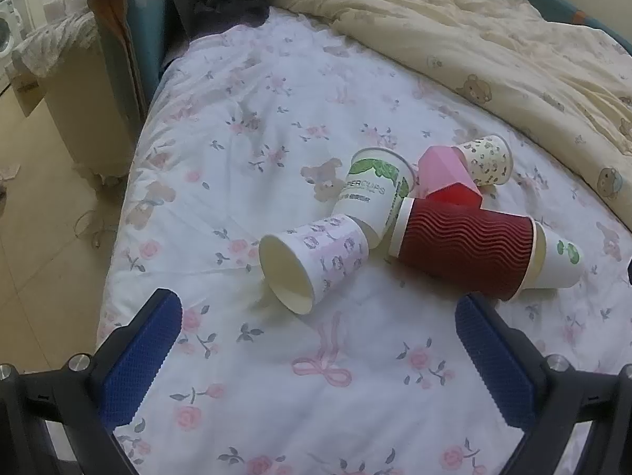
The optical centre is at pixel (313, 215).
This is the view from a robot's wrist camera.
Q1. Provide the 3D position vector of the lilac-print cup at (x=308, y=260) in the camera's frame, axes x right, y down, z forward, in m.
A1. [-0.006, 0.042, 0.225]

